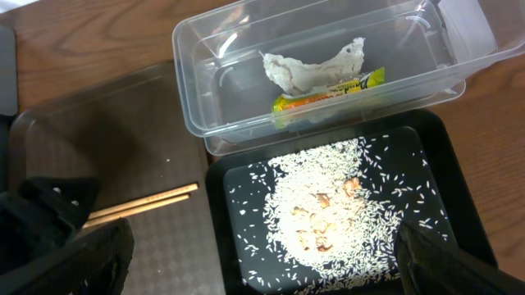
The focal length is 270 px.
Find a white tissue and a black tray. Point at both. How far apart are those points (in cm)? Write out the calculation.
White tissue: at (296, 76), depth ≈ 33.0 cm
Black tray: at (420, 123), depth ≈ 30.9 cm
Offset in the image plane ≈ 15.4 cm
Depth offset = 33.0 − 30.9 = 2.1 cm
Straight-line distance = √(offset in the image plane² + depth offset²) = √(15.4² + 2.1²) = 15.5 cm
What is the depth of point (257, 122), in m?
0.257
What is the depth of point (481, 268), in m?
0.062
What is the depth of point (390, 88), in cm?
24.5
